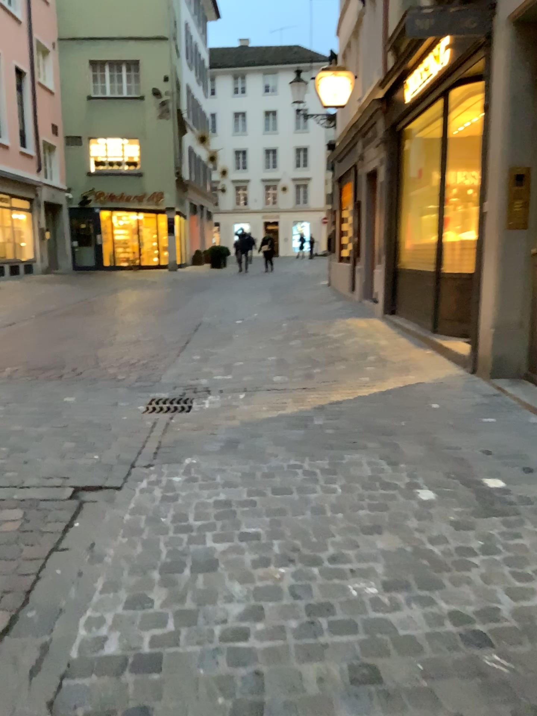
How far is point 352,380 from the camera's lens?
490cm

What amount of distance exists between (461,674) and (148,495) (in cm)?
169

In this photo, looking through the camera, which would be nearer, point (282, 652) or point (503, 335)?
point (282, 652)

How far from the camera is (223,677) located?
5.58 feet

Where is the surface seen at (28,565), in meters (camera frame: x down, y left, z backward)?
(0.83, 0.93, -2.30)

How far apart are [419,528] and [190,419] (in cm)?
197

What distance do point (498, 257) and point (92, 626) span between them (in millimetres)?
3987

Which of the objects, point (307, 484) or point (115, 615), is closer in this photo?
point (115, 615)

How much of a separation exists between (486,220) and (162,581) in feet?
12.6

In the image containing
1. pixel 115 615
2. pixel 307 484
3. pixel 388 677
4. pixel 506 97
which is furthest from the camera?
pixel 506 97

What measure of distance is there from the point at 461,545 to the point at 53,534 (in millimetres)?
1700

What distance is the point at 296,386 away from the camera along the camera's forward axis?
4.80 meters

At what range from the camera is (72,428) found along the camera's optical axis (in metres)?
3.90

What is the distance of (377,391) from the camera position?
4.59 m

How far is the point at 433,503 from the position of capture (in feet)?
9.02

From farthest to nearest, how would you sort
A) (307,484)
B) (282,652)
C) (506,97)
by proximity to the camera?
(506,97), (307,484), (282,652)

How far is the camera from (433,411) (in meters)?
4.09

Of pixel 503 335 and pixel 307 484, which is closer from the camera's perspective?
pixel 307 484

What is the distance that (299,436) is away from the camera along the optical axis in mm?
3693

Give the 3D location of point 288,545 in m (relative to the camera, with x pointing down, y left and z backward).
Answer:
(0.80, -0.08, -2.42)

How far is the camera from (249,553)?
236 cm

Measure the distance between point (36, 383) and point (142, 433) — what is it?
163cm

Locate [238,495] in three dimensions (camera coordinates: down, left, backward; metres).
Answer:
(0.71, 0.14, -2.89)
